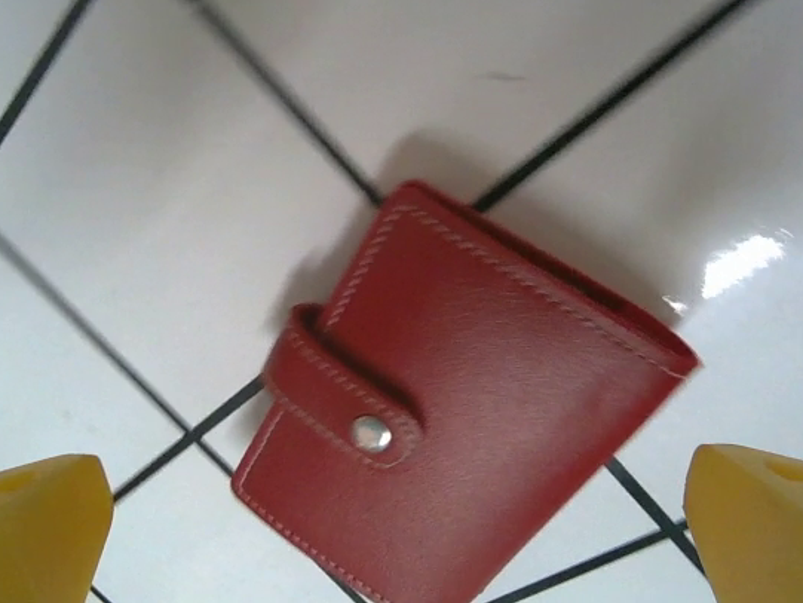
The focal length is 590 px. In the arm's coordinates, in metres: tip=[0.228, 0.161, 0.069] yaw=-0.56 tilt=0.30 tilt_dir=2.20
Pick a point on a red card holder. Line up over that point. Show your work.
Red card holder: pixel (472, 455)
Going straight down, the gripper lands at: (445, 357)
Gap right in the picture ≈ 0.007 m
Gap up in the picture ≈ -0.025 m
Picture right, in the arm's axes = (cos(yaw), sin(yaw)) = (cos(-0.56), sin(-0.56)) = (0.847, -0.531)
Picture up, in the arm's axes = (-sin(yaw), cos(yaw)) = (0.531, 0.847)
Move = gap right × picture right + gap up × picture up = 0.007 × (0.847, -0.531) + (-0.025) × (0.531, 0.847) = (-0.007, -0.025) m
Target = tip + move = (0.228, 0.161) + (-0.007, -0.025) = (0.221, 0.136) m
Distance to move = √((-0.007)² + (-0.025)²) = 0.026 m
Lined up before moving (within 0.02 m)? 0.026 ≥ 0.02, so no
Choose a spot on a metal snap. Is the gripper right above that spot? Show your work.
Metal snap: pixel (371, 429)
Going straight down, the gripper lands at: (445, 357)
Gap right in the picture ≈ -0.016 m
Gap up in the picture ≈ -0.020 m
Picture right, in the arm's axes = (cos(yaw), sin(yaw)) = (cos(-0.56), sin(-0.56)) = (0.847, -0.531)
Picture up, in the arm's axes = (-sin(yaw), cos(yaw)) = (0.531, 0.847)
Move = gap right × picture right + gap up × picture up = -0.016 × (0.847, -0.531) + (-0.020) × (0.531, 0.847) = (-0.024, -0.008) m
Target = tip + move = (0.228, 0.161) + (-0.024, -0.008) = (0.204, 0.153) m
Distance to move = √((-0.024)² + (-0.008)²) = 0.025 m
Lined up (within 0.02 m)? 0.025 ≥ 0.02, so no
